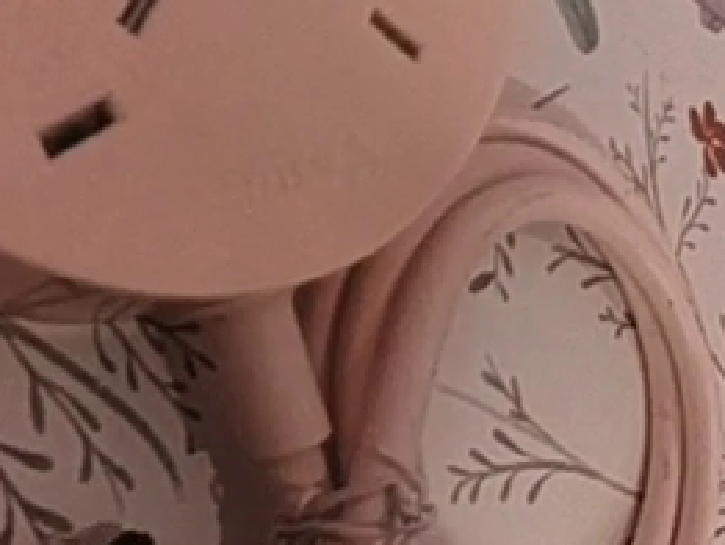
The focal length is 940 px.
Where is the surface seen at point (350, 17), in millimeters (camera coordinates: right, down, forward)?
(-2, -27, 98)

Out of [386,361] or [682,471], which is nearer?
[386,361]

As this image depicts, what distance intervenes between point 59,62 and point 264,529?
2.61 inches

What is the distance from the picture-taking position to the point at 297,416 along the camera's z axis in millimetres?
104

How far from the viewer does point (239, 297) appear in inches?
3.45

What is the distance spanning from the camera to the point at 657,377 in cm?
17.7

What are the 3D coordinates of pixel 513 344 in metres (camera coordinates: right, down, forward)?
(0.024, 0.012, 0.153)

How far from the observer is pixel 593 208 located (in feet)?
0.503

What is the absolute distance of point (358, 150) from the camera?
9.7cm

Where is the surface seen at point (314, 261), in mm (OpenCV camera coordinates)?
(-5, -1, 92)

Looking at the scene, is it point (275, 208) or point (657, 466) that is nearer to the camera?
point (275, 208)

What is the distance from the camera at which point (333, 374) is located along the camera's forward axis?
10.7 cm

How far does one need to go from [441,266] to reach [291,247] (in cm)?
2.9

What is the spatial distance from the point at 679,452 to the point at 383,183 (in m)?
0.109

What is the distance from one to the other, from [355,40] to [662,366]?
0.108 meters

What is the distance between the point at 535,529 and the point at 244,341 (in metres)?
0.073

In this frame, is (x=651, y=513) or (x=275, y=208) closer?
(x=275, y=208)

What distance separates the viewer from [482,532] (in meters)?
0.143

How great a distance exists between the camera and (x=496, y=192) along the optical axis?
132 mm

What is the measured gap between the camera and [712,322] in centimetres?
19.6

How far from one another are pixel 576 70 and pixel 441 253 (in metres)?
0.074
